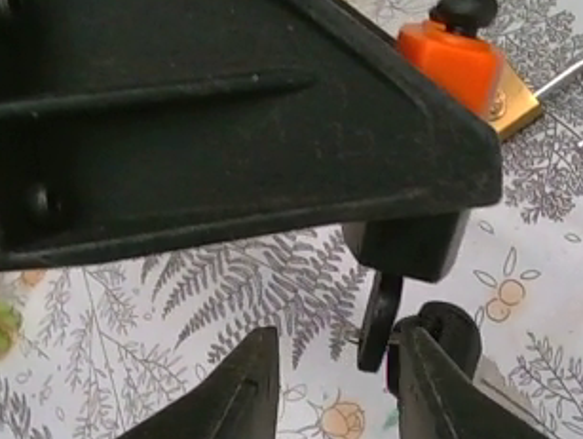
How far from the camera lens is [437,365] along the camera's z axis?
0.385ft

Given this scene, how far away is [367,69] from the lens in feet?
0.38

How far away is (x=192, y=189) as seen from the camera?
122 millimetres

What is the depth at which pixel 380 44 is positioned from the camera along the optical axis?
11.6 cm

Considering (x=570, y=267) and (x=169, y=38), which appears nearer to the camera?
(x=169, y=38)

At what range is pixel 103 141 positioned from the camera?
0.12 m

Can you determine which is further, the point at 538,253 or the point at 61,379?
the point at 61,379

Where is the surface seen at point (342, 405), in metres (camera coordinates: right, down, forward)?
(0.020, 0.071, 0.283)

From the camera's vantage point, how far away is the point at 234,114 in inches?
4.69

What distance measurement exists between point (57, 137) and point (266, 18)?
38 mm

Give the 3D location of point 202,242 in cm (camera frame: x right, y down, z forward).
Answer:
(-1.4, 0.4, 11.8)

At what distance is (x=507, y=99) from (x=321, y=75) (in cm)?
17.6

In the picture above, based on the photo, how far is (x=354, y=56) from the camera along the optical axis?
116mm

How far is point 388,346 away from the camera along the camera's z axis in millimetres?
164

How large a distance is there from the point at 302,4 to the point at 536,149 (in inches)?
7.22

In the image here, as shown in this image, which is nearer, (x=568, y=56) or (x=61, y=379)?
(x=568, y=56)

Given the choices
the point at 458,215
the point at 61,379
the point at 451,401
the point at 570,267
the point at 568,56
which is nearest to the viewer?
the point at 451,401

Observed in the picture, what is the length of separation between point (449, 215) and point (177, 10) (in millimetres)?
56

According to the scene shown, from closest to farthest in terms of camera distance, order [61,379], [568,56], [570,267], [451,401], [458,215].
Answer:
[451,401] → [458,215] → [570,267] → [568,56] → [61,379]

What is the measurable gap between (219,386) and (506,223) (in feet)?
0.61

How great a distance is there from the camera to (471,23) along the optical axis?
0.12 m

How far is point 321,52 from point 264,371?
5.1 cm

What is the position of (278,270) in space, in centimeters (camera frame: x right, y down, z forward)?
(-0.5, 2.2, 32.4)
